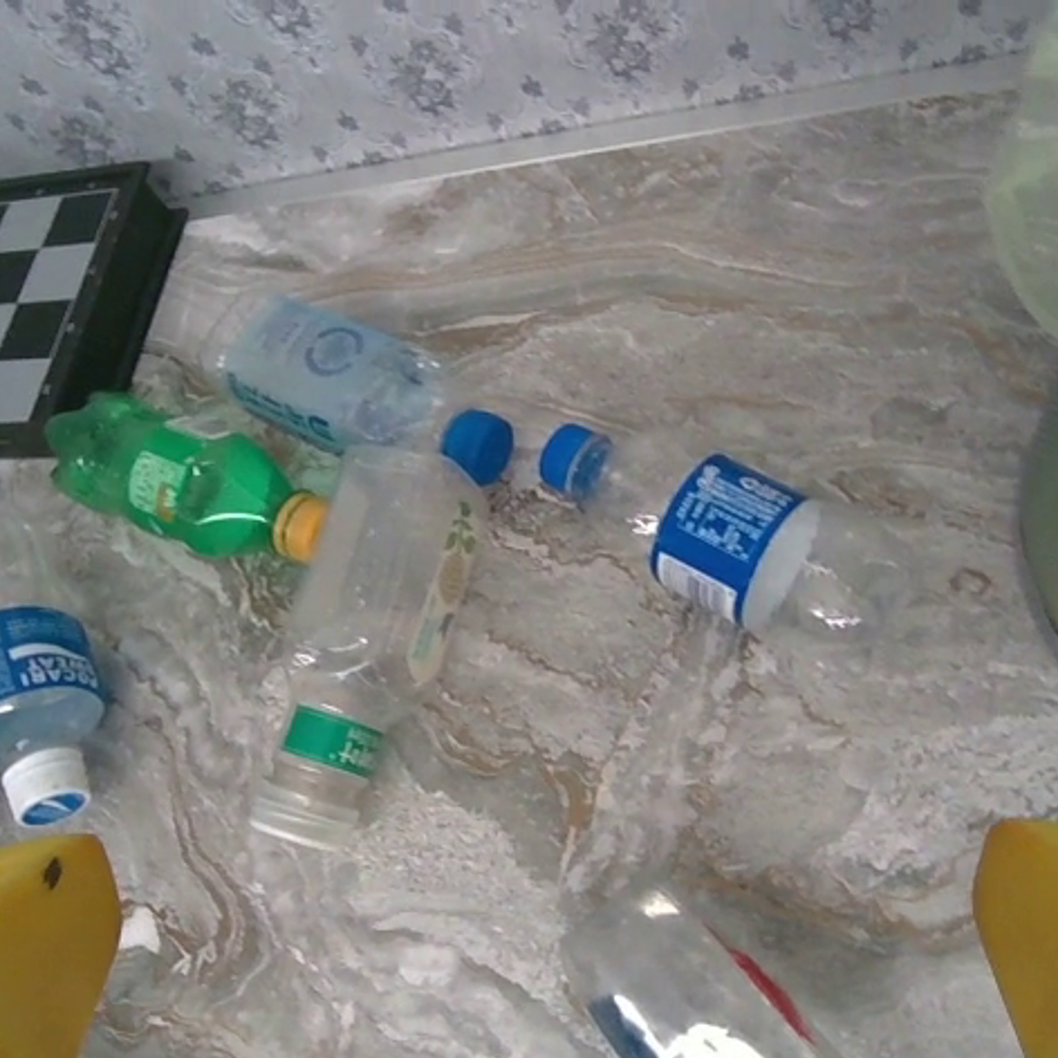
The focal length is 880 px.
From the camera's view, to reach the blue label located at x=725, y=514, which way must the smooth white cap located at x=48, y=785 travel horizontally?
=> Right
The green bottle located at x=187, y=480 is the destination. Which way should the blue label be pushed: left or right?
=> Left
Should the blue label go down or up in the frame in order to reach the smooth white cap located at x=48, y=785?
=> Down
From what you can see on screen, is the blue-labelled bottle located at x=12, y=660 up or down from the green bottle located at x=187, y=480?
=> Down
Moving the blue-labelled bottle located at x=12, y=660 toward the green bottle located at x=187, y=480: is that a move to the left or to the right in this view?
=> Right
